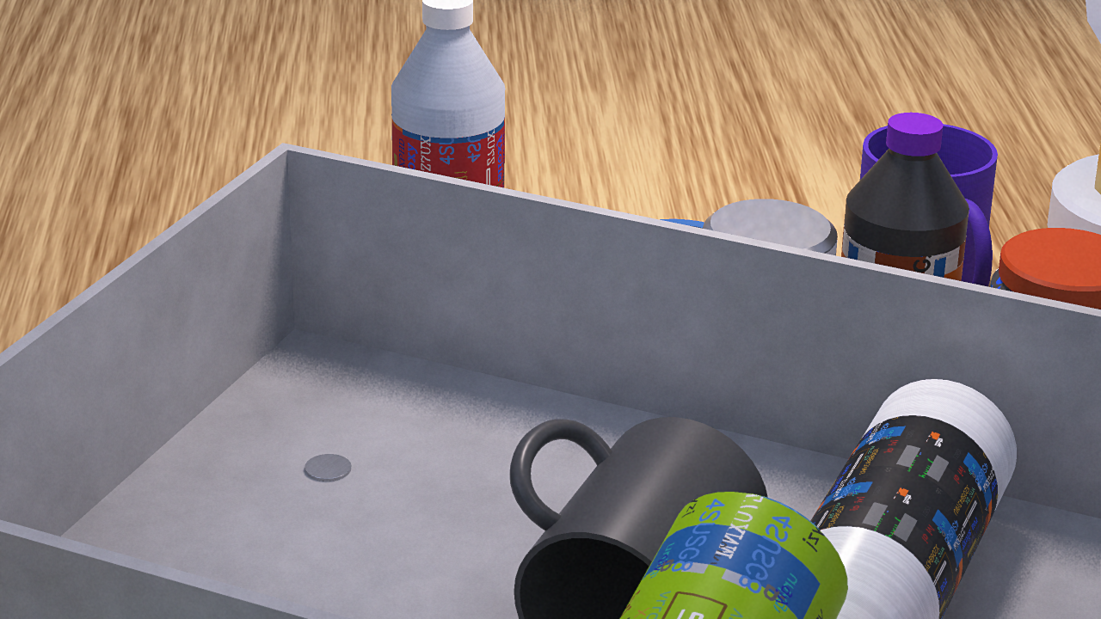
viewer distance to the mug at column 616, row 511 (feet): 3.5
camera range to the spot at pixel column 286, row 95 (feet): 5.6
the mug at column 616, row 511 / the coin at column 328, row 467 distance (feet): 0.8
depth reading for the coin at column 328, row 467 (feet): 4.1
